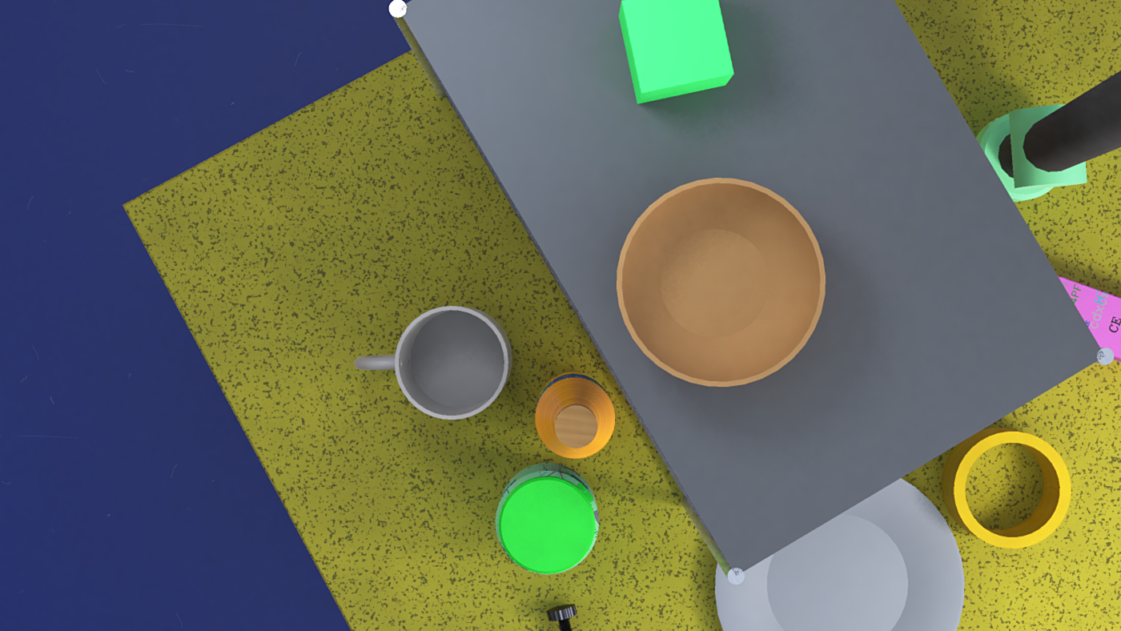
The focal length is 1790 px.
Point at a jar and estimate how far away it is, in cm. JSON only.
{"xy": [547, 518], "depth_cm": 137.7}
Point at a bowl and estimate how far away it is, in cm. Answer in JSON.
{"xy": [721, 282], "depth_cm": 106.1}
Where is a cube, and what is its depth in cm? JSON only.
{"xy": [674, 46], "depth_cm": 101.1}
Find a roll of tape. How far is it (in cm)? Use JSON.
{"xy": [1046, 507], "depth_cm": 145.4}
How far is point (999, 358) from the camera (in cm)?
106.5
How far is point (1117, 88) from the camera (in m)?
1.000
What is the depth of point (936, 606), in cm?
146.5
